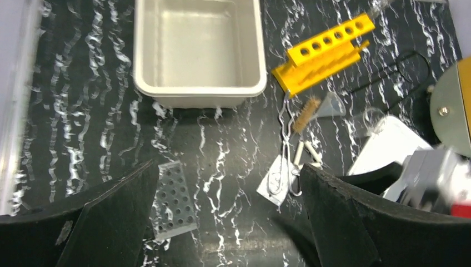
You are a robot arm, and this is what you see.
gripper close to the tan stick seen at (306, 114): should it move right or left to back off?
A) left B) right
A
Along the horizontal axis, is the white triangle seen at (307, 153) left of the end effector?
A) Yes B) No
B
